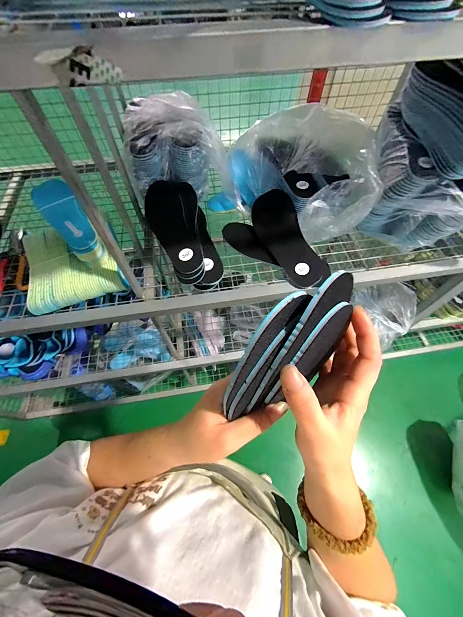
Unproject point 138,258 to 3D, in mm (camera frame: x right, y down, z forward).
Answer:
(-207, -111, 568)

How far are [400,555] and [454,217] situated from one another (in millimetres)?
1283

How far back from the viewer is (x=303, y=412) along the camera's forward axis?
16.9 cm

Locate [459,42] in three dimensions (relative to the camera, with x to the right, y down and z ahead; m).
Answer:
(0.191, -0.223, 0.212)

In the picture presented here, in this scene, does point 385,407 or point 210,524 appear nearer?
point 210,524

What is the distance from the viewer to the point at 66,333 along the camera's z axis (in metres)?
0.743

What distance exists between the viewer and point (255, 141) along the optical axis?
0.550 meters

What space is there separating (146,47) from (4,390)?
3.076 feet

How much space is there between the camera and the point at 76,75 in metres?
0.192

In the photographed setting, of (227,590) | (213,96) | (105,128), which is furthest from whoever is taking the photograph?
(213,96)

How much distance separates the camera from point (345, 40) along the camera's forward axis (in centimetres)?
20.1

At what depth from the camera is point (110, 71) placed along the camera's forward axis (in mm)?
192

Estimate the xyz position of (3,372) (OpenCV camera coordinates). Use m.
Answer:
(-0.641, 0.181, 0.711)

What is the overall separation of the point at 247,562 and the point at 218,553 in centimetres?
2.4

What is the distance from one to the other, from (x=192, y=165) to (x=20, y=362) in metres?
0.723

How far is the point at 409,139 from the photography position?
477 mm

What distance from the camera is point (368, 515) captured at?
0.237m

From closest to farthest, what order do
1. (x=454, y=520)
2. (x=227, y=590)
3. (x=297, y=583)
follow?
1. (x=227, y=590)
2. (x=297, y=583)
3. (x=454, y=520)

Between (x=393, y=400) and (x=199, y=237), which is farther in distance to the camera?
(x=393, y=400)

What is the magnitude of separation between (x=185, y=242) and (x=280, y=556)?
0.459 meters

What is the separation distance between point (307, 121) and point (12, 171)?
2.673 feet

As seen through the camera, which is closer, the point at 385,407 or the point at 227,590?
the point at 227,590

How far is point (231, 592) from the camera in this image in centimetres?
18.5
